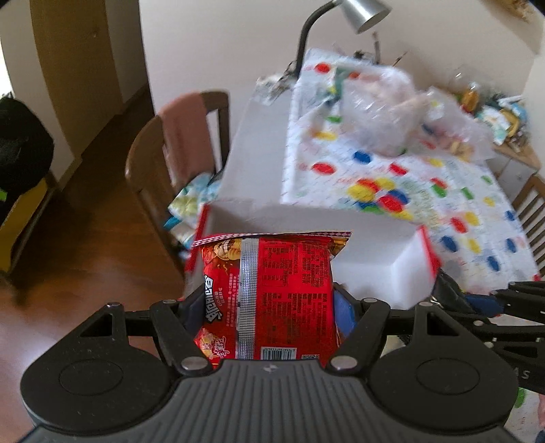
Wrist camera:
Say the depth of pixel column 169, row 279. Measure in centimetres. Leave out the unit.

109.4

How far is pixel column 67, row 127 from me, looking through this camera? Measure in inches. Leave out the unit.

52.2

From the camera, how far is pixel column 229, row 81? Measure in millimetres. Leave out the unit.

867

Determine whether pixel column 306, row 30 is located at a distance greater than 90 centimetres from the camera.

Nope

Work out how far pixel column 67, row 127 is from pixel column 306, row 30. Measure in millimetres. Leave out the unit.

1765

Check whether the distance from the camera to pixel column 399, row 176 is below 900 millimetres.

Yep

